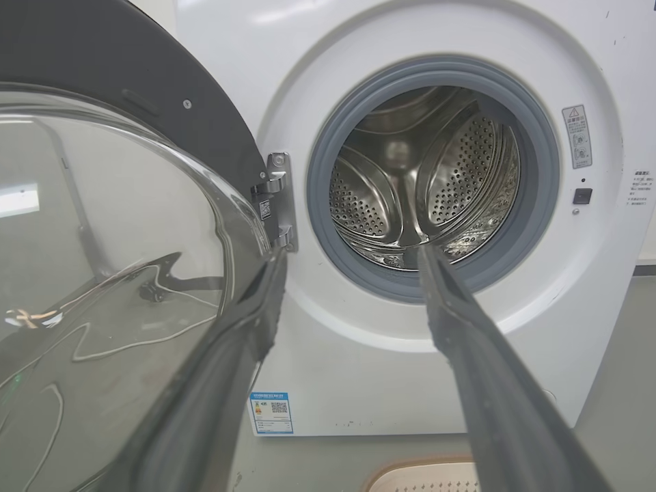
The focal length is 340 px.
depth order the surface at x=592, y=95 vs the surface at x=374, y=419 - farther: the surface at x=374, y=419
depth order the surface at x=331, y=318 vs the surface at x=460, y=185 - farther: the surface at x=460, y=185
depth order the surface at x=606, y=341 vs the surface at x=311, y=63 - farther: the surface at x=606, y=341
distance from camera to the surface at x=121, y=213: 10 inches
spatial distance the surface at x=311, y=63 to the surface at x=121, y=213: 11 inches
